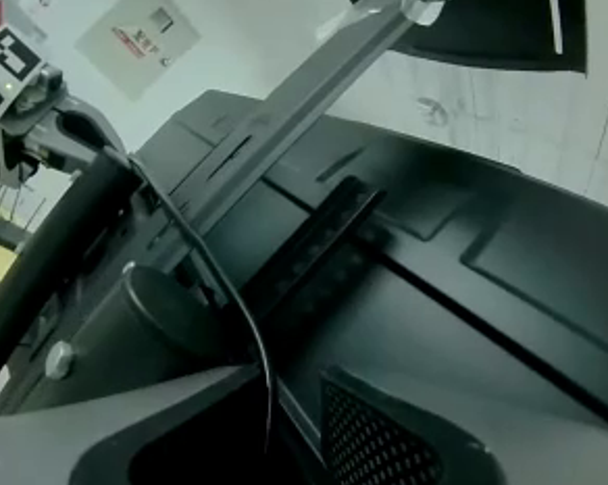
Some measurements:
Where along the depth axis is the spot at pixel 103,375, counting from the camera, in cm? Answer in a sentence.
The camera is separated from the spot at pixel 103,375 by 10.3 cm.
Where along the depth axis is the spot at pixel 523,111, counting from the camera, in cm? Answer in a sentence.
The camera is separated from the spot at pixel 523,111 by 145.2 cm.
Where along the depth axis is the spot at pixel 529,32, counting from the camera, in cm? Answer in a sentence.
The camera is separated from the spot at pixel 529,32 by 20.4 cm.
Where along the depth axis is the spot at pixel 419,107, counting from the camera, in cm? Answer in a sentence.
The camera is separated from the spot at pixel 419,107 by 146.0 cm.
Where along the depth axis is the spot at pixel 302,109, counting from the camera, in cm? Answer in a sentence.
The camera is separated from the spot at pixel 302,109 by 19.2 cm.
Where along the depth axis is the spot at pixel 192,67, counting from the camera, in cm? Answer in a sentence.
The camera is separated from the spot at pixel 192,67 by 169.6 cm.
